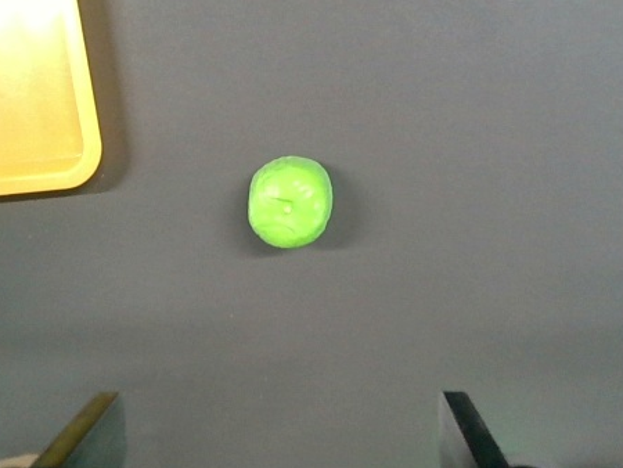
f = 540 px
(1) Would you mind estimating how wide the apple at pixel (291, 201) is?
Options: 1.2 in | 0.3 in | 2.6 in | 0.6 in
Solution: 2.6 in
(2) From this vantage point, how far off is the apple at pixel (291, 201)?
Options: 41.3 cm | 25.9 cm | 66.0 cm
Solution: 41.3 cm
